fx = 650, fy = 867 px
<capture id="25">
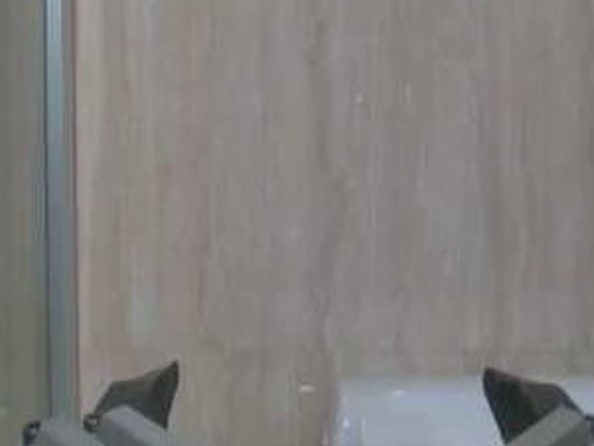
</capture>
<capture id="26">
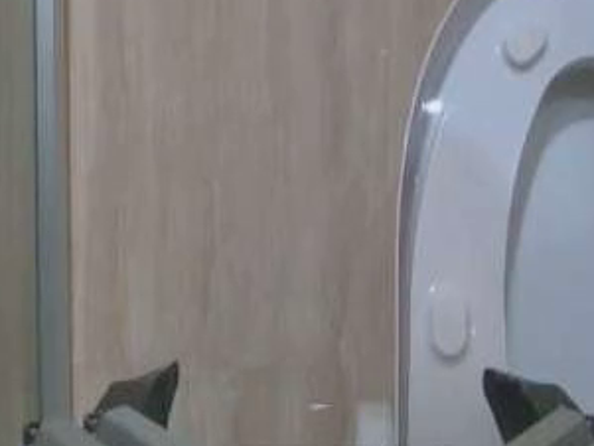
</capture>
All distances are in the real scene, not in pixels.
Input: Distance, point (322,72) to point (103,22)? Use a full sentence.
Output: The direct distance between point (322,72) and point (103,22) works out to 30.1 cm.
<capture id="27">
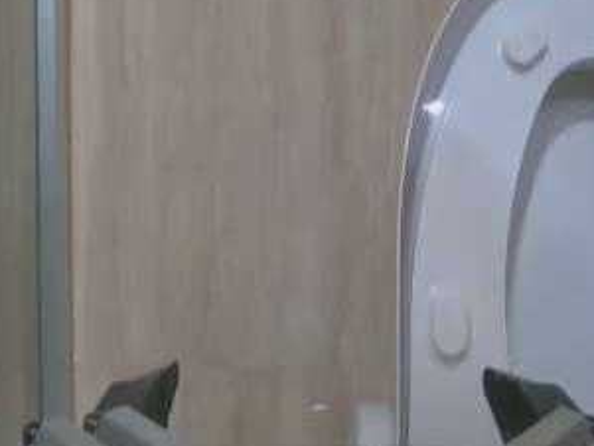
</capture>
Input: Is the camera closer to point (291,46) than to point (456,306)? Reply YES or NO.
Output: NO.
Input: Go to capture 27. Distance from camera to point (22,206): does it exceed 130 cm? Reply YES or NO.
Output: NO.
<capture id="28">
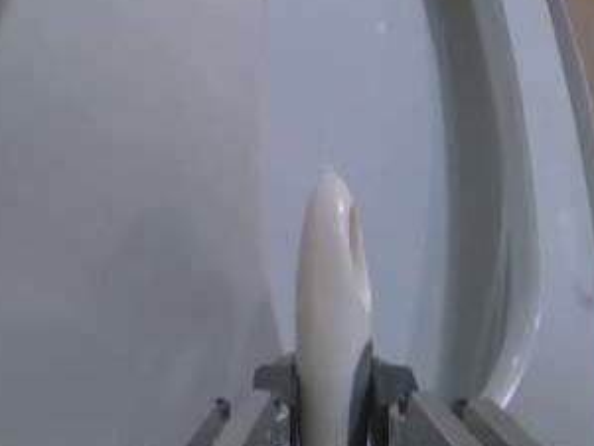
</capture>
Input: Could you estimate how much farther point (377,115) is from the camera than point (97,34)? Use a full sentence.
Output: With point (97,34) set to zero depth, point (377,115) sits at 18.4 cm.
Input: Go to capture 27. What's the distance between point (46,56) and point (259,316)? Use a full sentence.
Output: Measured point to point, point (46,56) and point (259,316) are 37.4 cm apart.
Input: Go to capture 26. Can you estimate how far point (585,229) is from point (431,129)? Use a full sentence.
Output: A straight line from point (431,129) to point (585,229) would be 16.6 cm long.
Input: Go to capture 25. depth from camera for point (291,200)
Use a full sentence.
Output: The estimated depth of point (291,200) from the camera is 93.0 cm.
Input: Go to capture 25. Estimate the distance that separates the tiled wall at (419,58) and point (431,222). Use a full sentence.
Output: The direct distance between the tiled wall at (419,58) and point (431,222) works out to 18.1 cm.
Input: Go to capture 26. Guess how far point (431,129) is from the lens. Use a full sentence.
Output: The estimated depth of point (431,129) from the camera is 58.6 cm.
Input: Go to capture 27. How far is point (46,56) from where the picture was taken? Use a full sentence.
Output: The distance from the camera to point (46,56) comes out to 81.2 cm.
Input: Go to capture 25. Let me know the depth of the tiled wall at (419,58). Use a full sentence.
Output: The tiled wall at (419,58) lies at roughly 92.8 cm from the camera.
